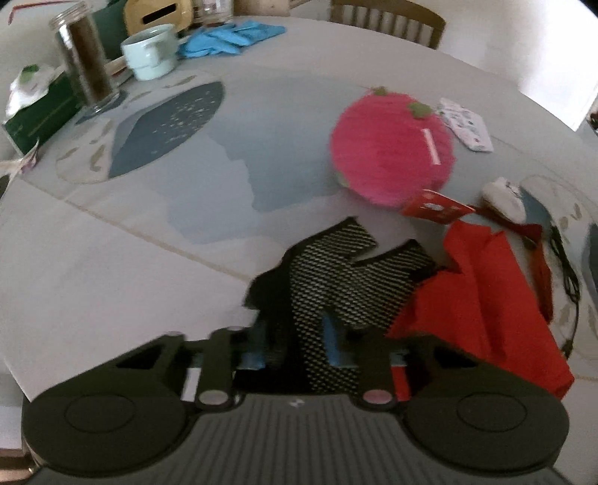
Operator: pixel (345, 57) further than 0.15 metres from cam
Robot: yes
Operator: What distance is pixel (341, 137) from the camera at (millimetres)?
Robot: 191
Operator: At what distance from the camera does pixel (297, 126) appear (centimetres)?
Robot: 26.6
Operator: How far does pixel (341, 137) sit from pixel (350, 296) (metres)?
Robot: 0.113
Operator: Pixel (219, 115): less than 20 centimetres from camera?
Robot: no
